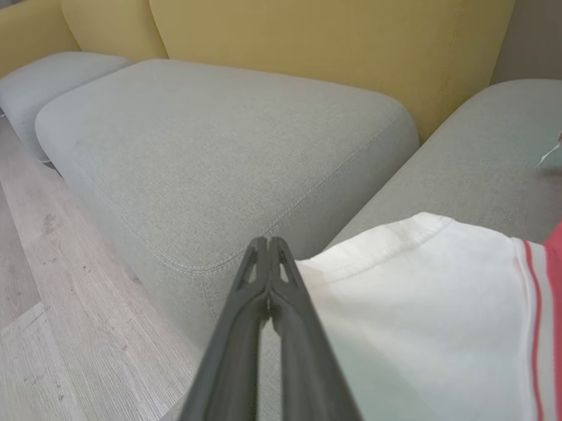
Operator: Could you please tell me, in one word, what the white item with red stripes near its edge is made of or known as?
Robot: Cloth
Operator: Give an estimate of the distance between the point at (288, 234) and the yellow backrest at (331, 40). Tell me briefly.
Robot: Around 491 millimeters, point to point.
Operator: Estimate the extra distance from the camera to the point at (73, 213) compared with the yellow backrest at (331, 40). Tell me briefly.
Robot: Depth difference is 393 millimeters.
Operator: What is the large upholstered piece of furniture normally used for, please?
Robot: Sitting or lounging on
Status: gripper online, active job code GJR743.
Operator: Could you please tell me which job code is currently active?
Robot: The active job code is GJR743.
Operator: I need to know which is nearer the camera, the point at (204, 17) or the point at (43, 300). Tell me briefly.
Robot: The point at (43, 300) sits closer.
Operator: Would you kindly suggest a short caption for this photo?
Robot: Gripper beside a grey and yellow sofa
